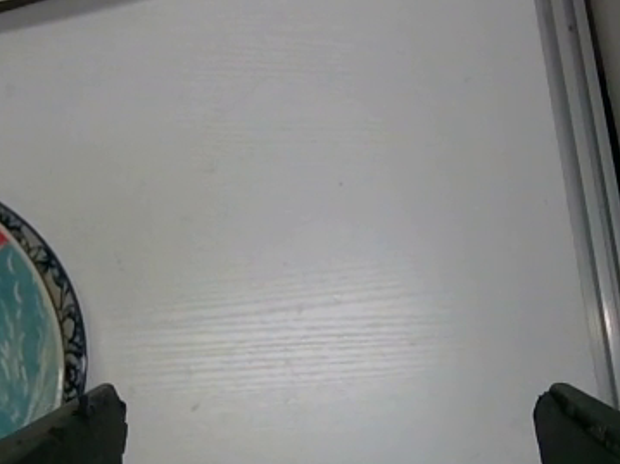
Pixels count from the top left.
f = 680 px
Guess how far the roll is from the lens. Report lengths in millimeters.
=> No roll in view, so I can't say.
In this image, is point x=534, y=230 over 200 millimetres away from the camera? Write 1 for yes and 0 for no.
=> 1
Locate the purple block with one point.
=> I can't spot any purple block.
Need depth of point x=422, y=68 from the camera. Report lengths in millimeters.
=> 483 millimetres
